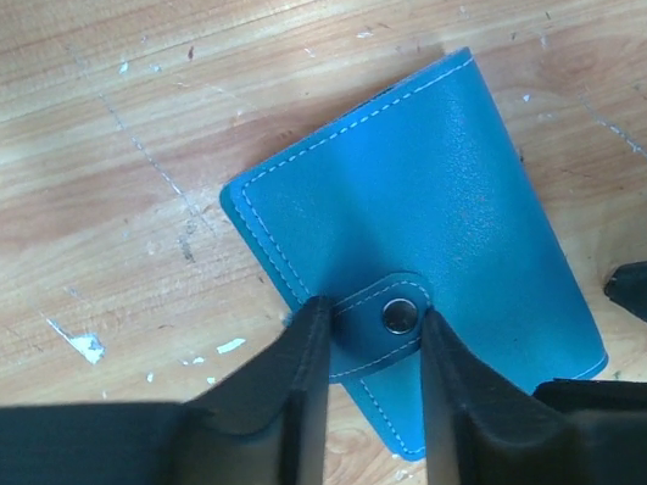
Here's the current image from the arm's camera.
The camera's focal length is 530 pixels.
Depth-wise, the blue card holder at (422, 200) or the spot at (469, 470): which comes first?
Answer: The spot at (469, 470).
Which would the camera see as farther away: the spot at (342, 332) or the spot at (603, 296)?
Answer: The spot at (603, 296).
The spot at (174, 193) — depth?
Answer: 6.0 inches.
